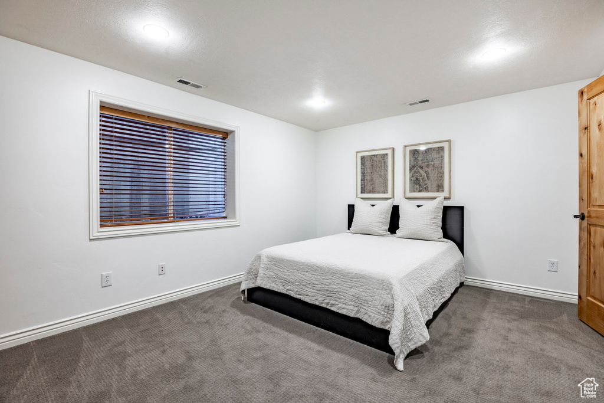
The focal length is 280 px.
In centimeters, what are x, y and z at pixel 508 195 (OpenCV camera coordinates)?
(238, -7, 321)

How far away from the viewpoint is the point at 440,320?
245 cm

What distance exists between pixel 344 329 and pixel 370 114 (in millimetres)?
2968

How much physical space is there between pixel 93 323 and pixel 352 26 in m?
3.21

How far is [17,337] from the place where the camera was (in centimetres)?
210

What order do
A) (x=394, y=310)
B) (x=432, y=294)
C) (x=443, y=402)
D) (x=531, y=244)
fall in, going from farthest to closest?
1. (x=531, y=244)
2. (x=432, y=294)
3. (x=394, y=310)
4. (x=443, y=402)

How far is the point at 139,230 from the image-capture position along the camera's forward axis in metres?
2.77

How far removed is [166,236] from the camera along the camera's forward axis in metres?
2.98

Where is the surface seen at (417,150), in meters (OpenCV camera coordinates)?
(1.59, -0.70, 3.85)

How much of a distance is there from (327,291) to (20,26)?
115 inches

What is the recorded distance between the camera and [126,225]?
9.31 feet

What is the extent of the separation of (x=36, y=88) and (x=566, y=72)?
4633mm

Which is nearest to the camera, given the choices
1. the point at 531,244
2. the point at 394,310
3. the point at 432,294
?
the point at 394,310

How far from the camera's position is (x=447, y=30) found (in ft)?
6.48

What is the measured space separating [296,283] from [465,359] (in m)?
1.34

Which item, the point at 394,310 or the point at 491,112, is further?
the point at 491,112

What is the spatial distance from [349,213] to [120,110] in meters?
3.25

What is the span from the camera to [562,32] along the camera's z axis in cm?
199

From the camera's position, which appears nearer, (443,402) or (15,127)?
(443,402)

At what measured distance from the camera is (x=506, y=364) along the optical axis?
1.78 m

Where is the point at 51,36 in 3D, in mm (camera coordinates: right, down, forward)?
(-1862, -1221, 2068)

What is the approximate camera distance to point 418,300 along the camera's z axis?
2.02 m
